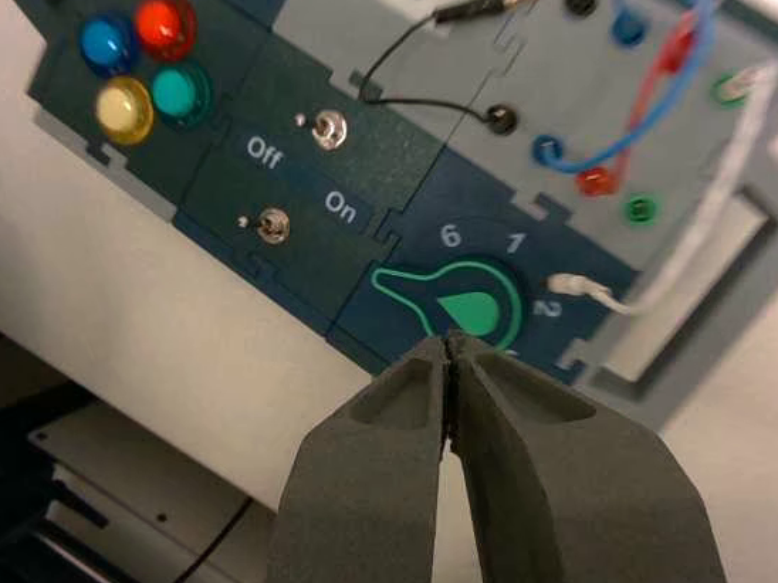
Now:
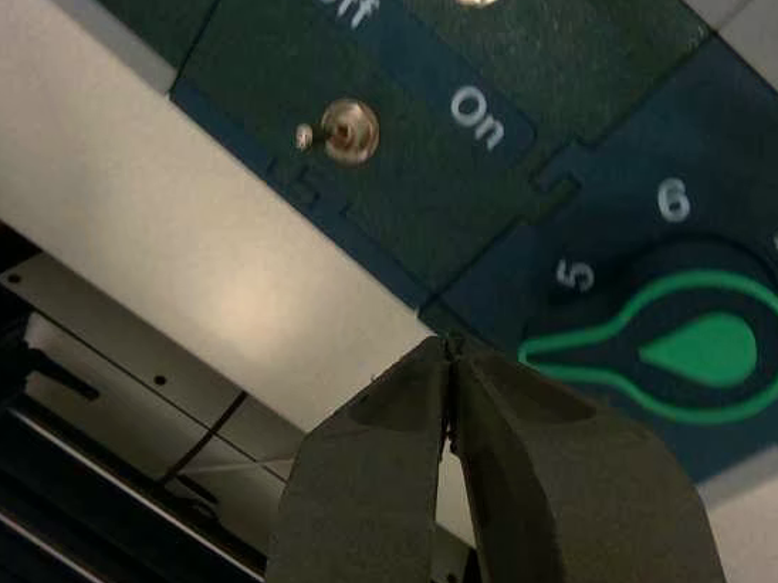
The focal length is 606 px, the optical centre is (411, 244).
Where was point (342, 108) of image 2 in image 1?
[267, 212]
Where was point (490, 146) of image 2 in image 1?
[349, 221]
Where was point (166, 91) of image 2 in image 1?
[170, 220]
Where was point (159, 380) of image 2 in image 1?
[161, 518]
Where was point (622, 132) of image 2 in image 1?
[415, 202]
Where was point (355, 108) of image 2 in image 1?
[274, 211]
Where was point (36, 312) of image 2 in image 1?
[57, 463]
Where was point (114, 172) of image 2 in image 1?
[133, 308]
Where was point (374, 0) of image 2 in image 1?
[280, 153]
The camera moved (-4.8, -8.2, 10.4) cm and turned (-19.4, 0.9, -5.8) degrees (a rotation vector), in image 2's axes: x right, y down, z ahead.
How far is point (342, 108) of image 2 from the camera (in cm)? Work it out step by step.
Same point in image 1: (267, 212)
Lens distortion: small
Without the rotation = (267, 212) rotated by (19.4, -0.9, 5.8) degrees = (260, -23)
Parallax in y = -23 − 108 = -131 px
Pixels from centre = -23 − 244 = -267 px
Depth = (focal length × move down − pixels from centre × move ahead) / parallax = (606 × (-8.2) − (-267) × 10.4) / (-131) = (-4969.2 − (-2776.8)) / (-131) = -2192.4 / (-131) = 16.7 cm
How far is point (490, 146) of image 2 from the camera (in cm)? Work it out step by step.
Same point in image 1: (349, 221)
Lens distortion: small
Without the rotation = (349, 221) rotated by (19.4, -0.9, 5.8) degrees = (348, -3)
Parallax in y = -3 − 146 = -149 px
Pixels from centre = -3 − 244 = -247 px
Depth = (focal length × move down − pixels from centre × move ahead) / parallax = (606 × (-8.2) − (-247) × 10.4) / (-149) = (-4969.2 − (-2568.8)) / (-149) = -2400.4 / (-149) = 16.1 cm
